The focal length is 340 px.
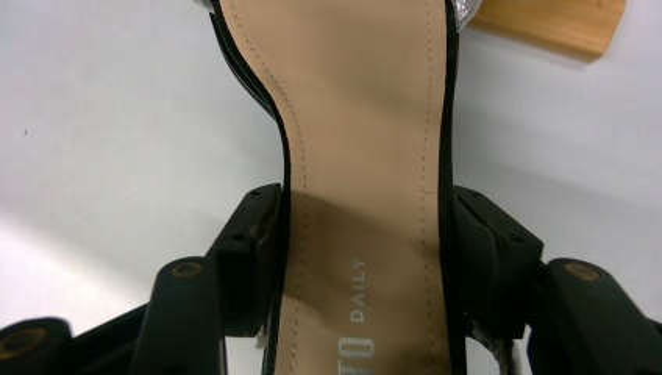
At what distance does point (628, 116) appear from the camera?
136mm

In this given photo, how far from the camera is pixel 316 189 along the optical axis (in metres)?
0.087

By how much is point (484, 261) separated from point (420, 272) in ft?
0.050

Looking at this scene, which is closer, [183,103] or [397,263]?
[397,263]

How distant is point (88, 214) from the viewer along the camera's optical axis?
0.185m

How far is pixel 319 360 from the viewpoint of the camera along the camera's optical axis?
0.260 feet

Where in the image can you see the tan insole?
(363, 194)

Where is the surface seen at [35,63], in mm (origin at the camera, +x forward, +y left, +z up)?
(192, 168, 71)

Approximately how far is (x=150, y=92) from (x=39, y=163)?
0.081 meters

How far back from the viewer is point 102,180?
0.183 meters

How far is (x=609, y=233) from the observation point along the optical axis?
13.8cm

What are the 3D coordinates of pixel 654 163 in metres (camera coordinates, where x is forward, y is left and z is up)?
(0.135, -0.130, 0.010)

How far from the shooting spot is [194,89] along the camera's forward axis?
0.567 feet

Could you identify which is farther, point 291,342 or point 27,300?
point 27,300

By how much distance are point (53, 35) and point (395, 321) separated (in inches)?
9.24

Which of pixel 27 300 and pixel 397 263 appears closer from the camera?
pixel 397 263

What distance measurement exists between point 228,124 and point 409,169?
0.112 metres

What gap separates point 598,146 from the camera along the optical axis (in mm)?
138
